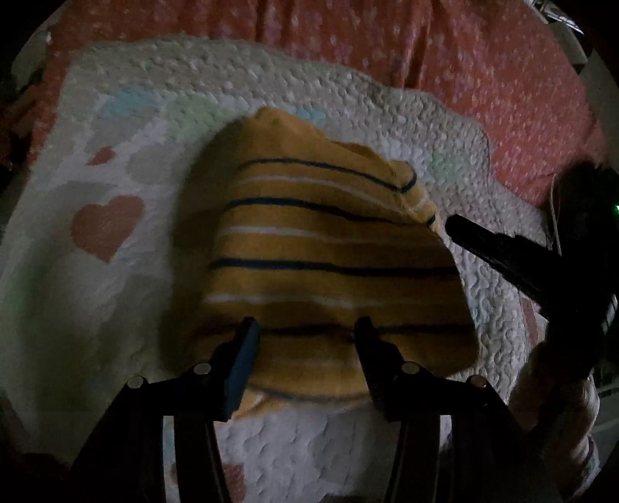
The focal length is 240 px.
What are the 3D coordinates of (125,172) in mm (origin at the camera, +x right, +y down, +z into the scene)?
(-221, -106, 213)

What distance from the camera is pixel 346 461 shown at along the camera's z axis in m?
0.14

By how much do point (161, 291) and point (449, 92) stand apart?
0.50 metres

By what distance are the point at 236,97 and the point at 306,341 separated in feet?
1.08

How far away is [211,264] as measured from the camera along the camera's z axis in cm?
14.4

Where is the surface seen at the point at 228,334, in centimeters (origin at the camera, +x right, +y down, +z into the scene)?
(-4.4, 4.1, 12.3)

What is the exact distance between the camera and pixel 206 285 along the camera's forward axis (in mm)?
138

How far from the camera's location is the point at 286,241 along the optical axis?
5.60 inches

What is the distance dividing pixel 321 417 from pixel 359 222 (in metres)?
0.14

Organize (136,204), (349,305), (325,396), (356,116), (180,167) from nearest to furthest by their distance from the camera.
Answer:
(325,396) → (349,305) → (136,204) → (180,167) → (356,116)

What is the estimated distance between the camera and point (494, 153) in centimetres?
36.8

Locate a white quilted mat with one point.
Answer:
[116,310]

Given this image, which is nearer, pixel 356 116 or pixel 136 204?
pixel 136 204

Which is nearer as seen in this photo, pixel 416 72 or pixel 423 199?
pixel 423 199

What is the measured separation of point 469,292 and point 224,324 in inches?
11.69

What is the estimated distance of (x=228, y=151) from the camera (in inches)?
10.18

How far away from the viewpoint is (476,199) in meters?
0.35

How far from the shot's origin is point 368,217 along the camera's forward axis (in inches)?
6.46
